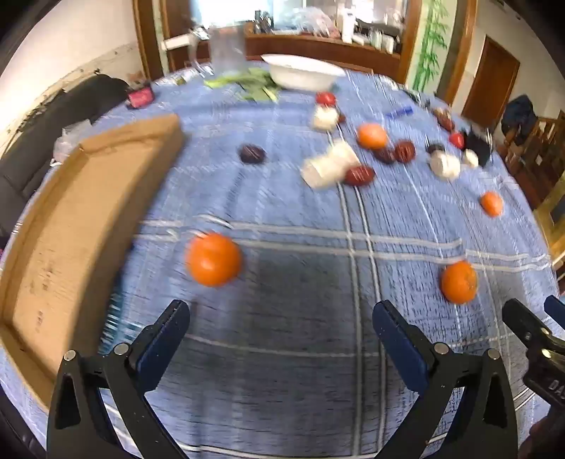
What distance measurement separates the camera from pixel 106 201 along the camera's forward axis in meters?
0.174

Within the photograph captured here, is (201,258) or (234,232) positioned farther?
(234,232)

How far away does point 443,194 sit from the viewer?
0.629 ft

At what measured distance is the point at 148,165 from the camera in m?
0.158

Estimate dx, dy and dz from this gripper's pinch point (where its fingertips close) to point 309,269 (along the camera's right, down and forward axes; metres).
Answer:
(0.019, -0.013, 0.012)

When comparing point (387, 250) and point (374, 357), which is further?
point (387, 250)

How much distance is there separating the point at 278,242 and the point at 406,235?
10.7 centimetres

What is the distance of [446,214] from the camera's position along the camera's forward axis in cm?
17.5

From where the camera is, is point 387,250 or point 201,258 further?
point 387,250

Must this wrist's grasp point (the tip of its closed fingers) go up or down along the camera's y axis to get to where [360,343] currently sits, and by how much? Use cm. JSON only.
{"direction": "down", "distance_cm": 2.9}

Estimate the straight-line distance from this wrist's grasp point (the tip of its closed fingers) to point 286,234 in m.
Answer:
0.046

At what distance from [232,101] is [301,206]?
0.246m

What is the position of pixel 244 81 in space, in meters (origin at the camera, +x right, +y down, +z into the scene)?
(-0.071, -0.303, 0.335)

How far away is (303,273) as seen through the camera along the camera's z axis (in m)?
0.141

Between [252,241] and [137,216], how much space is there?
0.347ft

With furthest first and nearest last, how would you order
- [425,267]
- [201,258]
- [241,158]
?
[241,158]
[425,267]
[201,258]

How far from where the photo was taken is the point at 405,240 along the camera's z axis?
0.156 meters

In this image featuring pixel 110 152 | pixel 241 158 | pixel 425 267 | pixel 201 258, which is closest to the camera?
pixel 201 258

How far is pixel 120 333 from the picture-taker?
0.357ft

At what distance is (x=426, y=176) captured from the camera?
20.7cm

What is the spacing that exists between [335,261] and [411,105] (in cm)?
43.3

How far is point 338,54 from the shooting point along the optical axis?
633mm

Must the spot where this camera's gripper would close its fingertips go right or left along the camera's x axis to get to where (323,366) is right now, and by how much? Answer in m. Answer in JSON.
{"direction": "right", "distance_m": 0.025}

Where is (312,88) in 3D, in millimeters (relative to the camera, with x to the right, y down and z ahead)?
(53, -257, 307)

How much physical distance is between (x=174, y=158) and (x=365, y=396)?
27.1cm

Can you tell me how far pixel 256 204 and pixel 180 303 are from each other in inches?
3.99

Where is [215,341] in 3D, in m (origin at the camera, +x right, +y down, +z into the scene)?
(-0.039, 0.061, 0.114)
